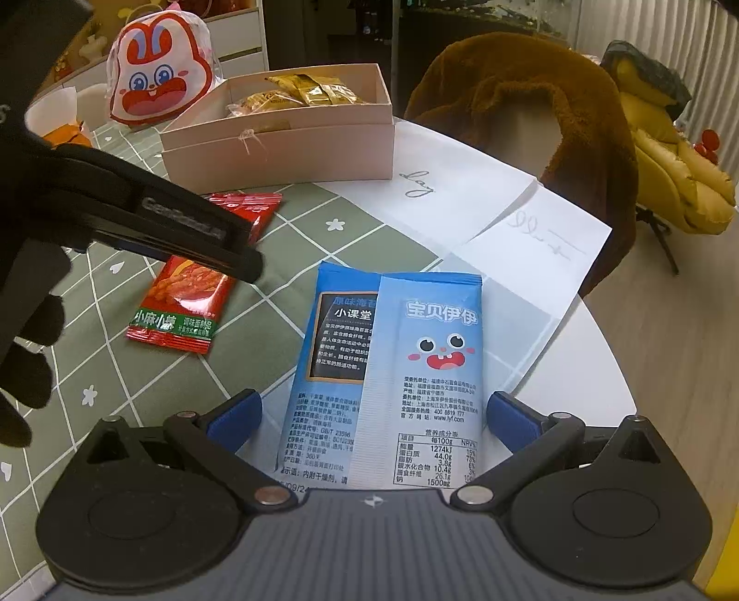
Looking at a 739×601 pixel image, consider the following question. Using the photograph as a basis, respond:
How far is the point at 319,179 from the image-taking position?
0.270 meters

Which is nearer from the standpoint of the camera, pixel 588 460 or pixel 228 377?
pixel 588 460

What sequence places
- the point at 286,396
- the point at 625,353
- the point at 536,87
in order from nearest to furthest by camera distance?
the point at 286,396 < the point at 536,87 < the point at 625,353

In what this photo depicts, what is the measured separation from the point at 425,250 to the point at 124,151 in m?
0.482

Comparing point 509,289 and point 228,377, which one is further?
point 509,289

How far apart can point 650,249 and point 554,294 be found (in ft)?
5.977

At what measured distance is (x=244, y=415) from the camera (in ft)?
0.385

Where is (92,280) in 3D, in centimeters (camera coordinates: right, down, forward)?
(-22.5, -2.6, 20.7)

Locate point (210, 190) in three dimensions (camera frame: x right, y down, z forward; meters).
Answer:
(-0.144, -0.108, 0.267)

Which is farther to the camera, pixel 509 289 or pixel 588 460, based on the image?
pixel 509 289

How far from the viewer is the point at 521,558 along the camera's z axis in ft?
0.126

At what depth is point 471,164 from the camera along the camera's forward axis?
29.1cm

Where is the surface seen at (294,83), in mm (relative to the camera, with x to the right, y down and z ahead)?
(-81, -236, 292)

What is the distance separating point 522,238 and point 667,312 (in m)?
1.488

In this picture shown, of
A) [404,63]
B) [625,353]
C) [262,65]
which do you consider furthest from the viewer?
[404,63]

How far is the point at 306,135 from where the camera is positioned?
238 mm

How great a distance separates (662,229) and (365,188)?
6.906 ft

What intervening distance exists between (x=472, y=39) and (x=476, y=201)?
55.2 cm

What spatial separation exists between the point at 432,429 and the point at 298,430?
0.053 metres

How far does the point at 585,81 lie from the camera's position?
0.398 m

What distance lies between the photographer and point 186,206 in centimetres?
11.0

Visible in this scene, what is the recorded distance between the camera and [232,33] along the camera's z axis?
0.973 meters

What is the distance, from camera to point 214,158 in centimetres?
24.4
